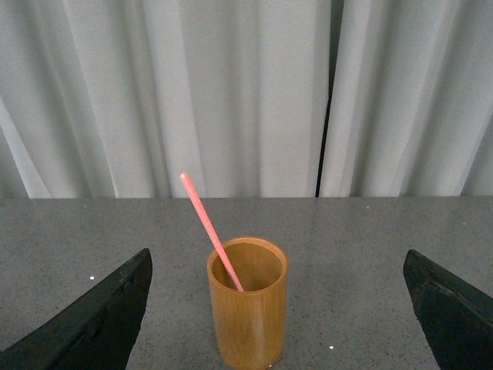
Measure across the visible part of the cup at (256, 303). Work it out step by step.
True size ≈ 7.4 cm
Edges: (212, 303), (285, 303)
Apparent size = 285 - 212 = 73 px
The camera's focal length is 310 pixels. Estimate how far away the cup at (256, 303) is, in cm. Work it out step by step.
Distance = focal length · true size / apparent size = 310 · 7.4 / 73 = 31.4 cm
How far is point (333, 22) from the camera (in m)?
0.518
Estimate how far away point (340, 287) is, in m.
0.451
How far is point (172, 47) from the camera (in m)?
0.503
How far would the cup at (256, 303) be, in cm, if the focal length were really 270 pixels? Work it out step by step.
Distance = focal length · true size / apparent size = 270 · 7.4 / 73 = 27.4 cm
